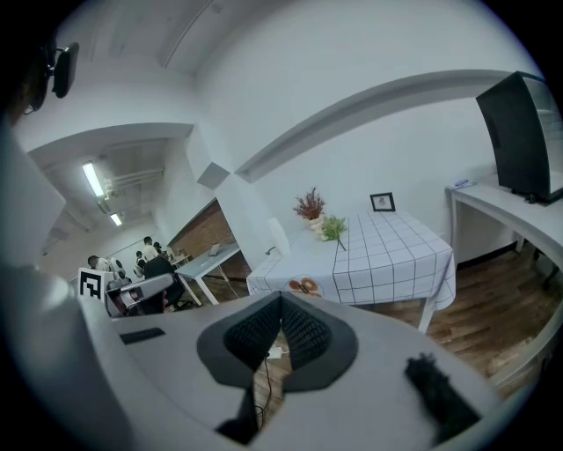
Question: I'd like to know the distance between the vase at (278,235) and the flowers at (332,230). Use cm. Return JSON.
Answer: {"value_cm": 27.9}

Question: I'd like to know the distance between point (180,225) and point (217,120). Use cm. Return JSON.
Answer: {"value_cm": 250.4}

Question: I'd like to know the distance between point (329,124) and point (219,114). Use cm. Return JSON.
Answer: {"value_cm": 108.0}

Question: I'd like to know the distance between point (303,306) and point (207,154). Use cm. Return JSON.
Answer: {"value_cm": 140.1}

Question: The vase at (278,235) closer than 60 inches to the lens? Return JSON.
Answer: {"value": true}

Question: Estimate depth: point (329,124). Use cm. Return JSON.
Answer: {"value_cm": 80.0}

